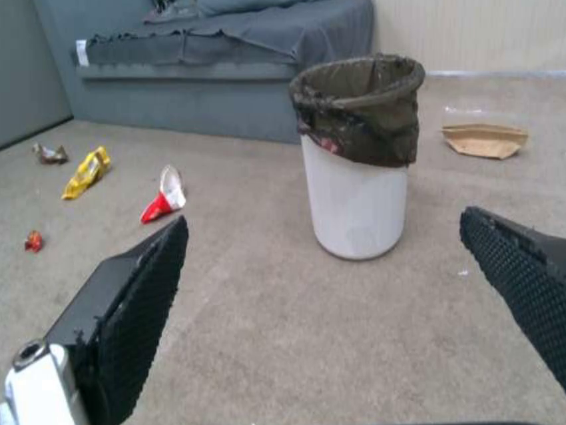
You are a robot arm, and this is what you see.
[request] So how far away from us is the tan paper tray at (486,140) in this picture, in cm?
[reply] about 88.7 cm
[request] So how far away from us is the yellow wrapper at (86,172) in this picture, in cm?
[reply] about 106.0 cm
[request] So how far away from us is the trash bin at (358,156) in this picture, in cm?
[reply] about 52.8 cm
